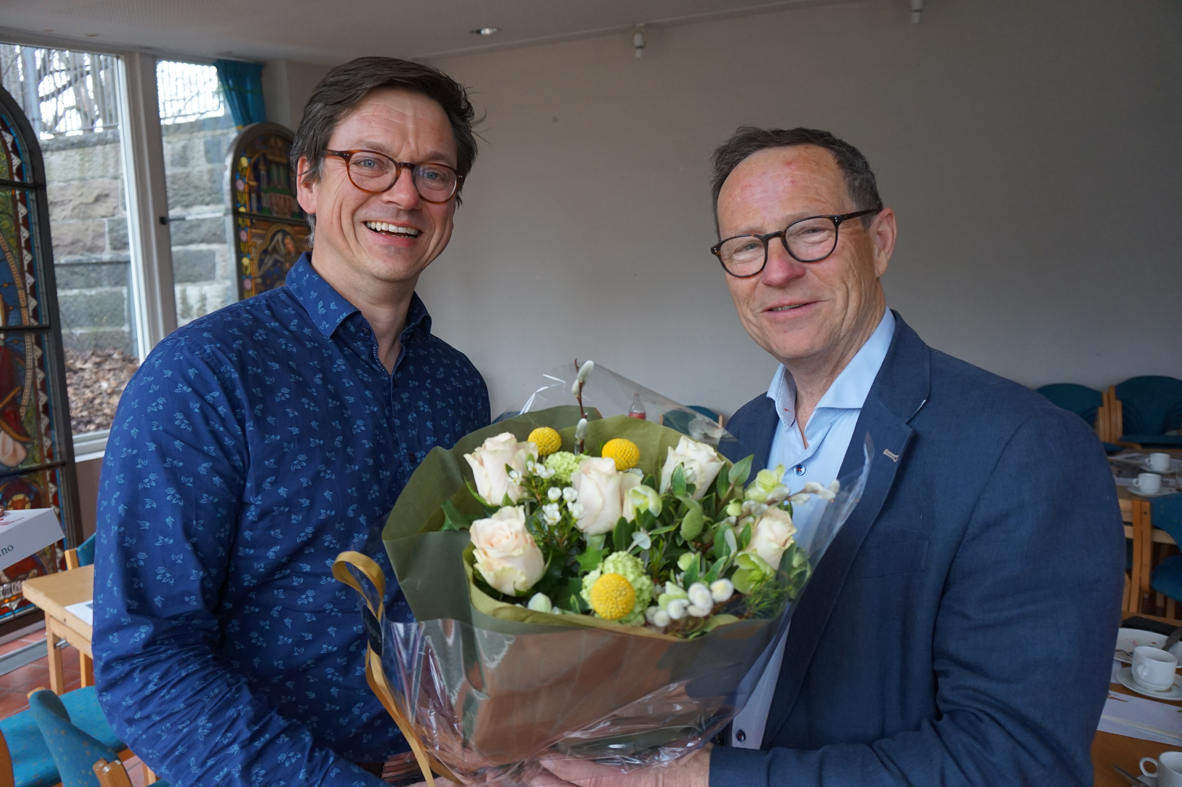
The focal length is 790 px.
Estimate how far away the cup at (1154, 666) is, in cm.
167.0
